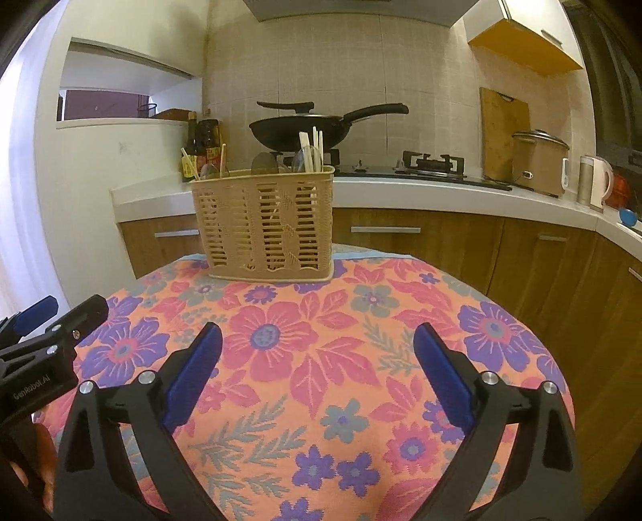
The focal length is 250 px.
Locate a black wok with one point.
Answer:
(306, 127)

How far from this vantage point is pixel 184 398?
0.067m

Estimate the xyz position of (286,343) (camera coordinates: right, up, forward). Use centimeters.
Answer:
(-3.2, -8.1, 22.9)

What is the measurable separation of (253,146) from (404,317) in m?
0.988

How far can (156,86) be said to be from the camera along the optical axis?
74.2 cm

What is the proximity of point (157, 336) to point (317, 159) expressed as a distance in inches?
11.74

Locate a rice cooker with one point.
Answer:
(539, 161)

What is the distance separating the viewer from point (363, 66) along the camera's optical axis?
0.789 meters

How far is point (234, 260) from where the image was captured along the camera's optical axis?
1.073ft

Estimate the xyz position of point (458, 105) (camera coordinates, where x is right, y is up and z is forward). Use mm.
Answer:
(613, 690, 809)

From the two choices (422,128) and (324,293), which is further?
(422,128)

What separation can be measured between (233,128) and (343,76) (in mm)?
532

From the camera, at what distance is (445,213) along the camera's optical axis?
46.0cm

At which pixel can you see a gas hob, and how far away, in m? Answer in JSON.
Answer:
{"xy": [433, 164], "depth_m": 0.659}

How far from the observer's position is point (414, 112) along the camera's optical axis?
2.806 feet

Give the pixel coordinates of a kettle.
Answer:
[595,180]

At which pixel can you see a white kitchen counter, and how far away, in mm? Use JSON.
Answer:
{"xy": [401, 186], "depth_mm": 434}

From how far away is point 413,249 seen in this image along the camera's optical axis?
0.502 m

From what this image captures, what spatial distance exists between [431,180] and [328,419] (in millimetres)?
541

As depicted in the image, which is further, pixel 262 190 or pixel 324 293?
pixel 324 293

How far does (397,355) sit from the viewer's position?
0.209 meters
